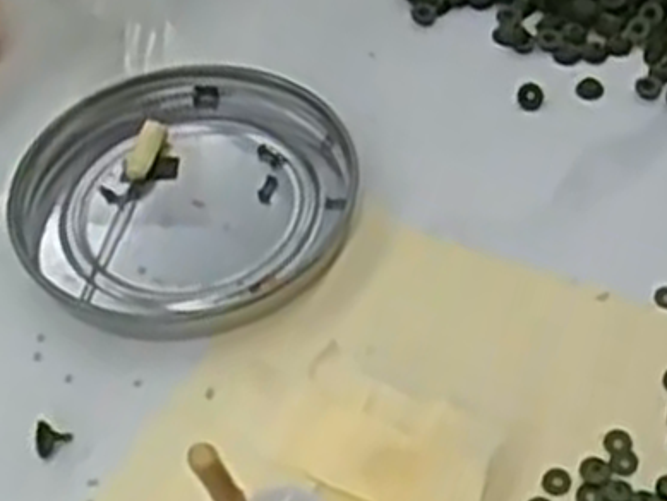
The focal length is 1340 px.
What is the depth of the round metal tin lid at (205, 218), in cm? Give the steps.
Endpoints: (6, 202), (357, 202)
Actual span: about 8.4 cm
Span in pixels = 357 - 6 = 351 px
Depth = focal length * actual span / span in pixels = 1340 * 8.4 / 351 = 32.1 cm
